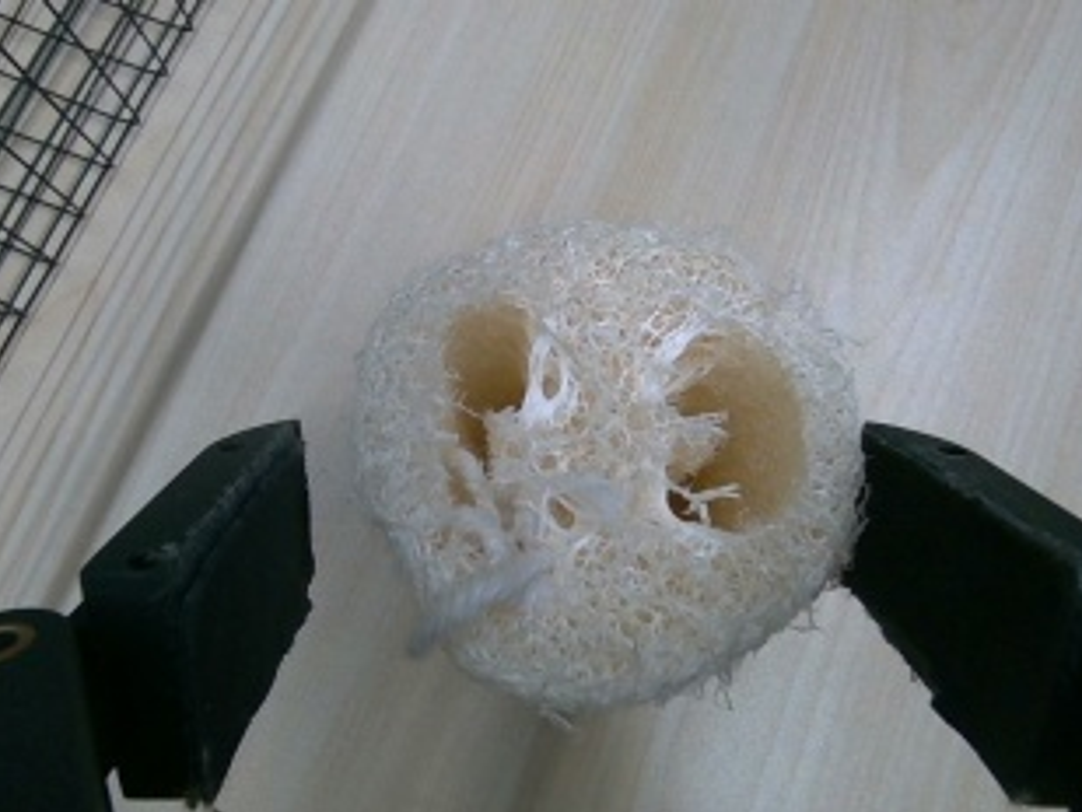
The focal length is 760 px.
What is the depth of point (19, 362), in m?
0.169
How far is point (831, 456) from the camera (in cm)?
9.0
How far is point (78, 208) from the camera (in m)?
0.173
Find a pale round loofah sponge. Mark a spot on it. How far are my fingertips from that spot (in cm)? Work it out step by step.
Where the fingertips would meet: pixel (576, 470), depth ≈ 11.4 cm
Pale round loofah sponge: pixel (611, 428), depth ≈ 9.0 cm
Ahead = object depth − fingertip depth = 9.0 − 11.4 = -2.4 cm
Right of the fingertips ≈ 0.2 cm
Down from the fingertips ≈ -0.7 cm
Straight-line distance = √(ahead² + right² + down²) = √((-2.4)² + 0.2² + (-0.7)²) = 2.5 cm
